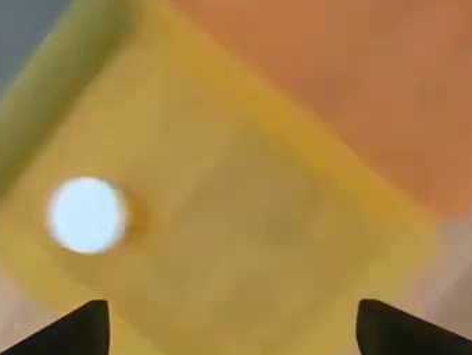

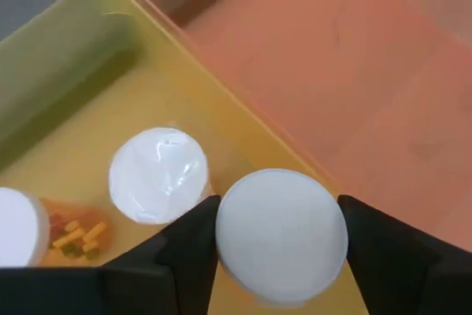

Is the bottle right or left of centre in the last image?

left

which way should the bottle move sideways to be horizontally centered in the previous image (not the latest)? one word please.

right

